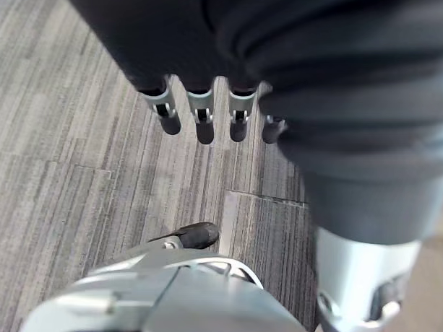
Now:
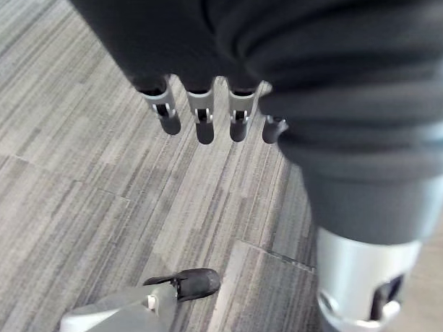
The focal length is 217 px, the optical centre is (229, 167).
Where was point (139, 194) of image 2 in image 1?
[119, 164]
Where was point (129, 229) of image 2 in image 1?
[118, 199]
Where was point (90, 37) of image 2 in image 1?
[25, 7]
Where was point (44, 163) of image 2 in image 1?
[11, 149]
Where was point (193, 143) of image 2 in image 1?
hidden
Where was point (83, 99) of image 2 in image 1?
[34, 74]
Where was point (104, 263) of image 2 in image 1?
[100, 235]
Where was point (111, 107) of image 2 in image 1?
[67, 78]
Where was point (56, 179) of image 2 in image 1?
[28, 163]
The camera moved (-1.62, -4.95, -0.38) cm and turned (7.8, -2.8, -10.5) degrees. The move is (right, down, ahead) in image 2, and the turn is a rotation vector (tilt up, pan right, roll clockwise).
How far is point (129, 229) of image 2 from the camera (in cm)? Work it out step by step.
Match in image 1: (118, 199)
Lens distortion: small
With the camera's turn undone = (118, 199) rotated by (-7.8, 2.8, 10.5) degrees = (122, 209)
Parallax in y = 209 - 229 = -20 px
Pixels from centre = 209 - 167 = 42 px
Depth = (focal length * move down - pixels from centre * move ahead) / parallax = (217 * (-4.95) - 42 * (-0.38)) / (-20) = (-1074.15 - (-15.96)) / (-20) = -1058.19 / (-20) = 52.9 cm
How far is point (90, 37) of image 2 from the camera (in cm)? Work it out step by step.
Match in image 1: (25, 7)
Lens distortion: too large to triangulate
Depth ~ 65.5 cm
